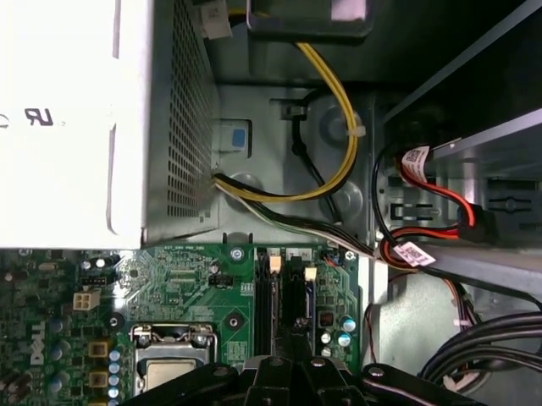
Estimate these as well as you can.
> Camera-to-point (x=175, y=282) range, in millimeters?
212
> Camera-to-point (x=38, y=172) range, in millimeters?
73
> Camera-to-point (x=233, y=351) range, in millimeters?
212
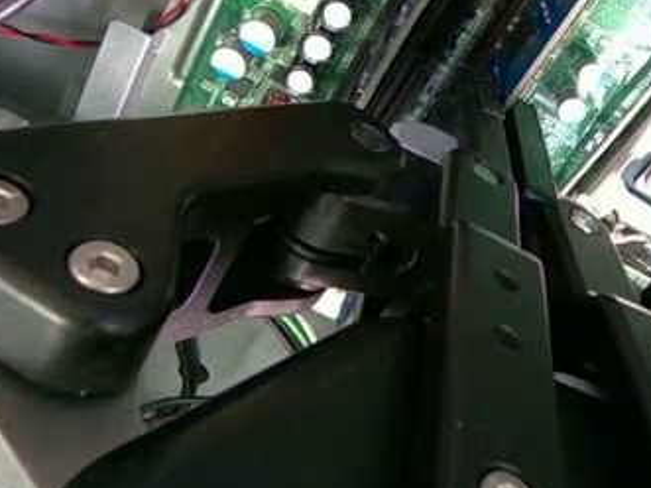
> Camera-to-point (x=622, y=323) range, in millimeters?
97
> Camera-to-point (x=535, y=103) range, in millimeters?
174
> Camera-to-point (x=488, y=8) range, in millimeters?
159
